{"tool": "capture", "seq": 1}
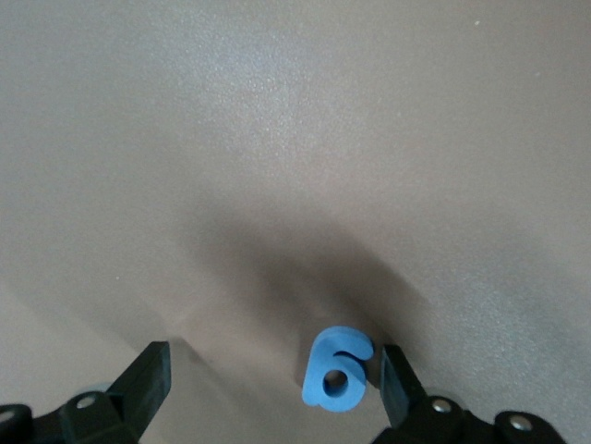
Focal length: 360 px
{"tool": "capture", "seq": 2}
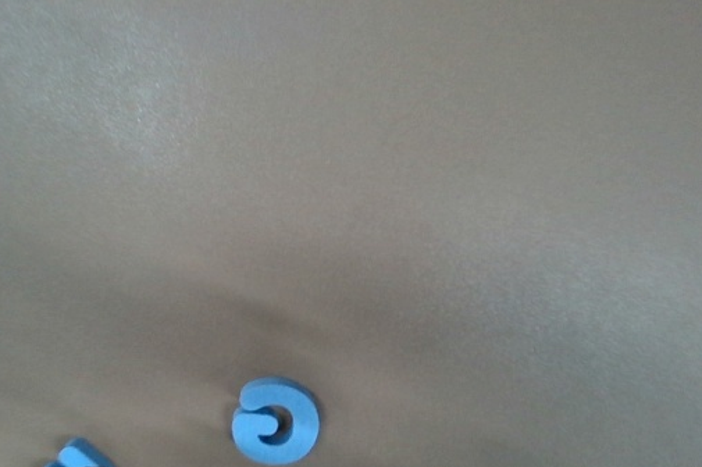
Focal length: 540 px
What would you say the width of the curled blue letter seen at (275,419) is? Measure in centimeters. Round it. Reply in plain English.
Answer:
The curled blue letter seen at (275,419) is approximately 3 centimeters in width.
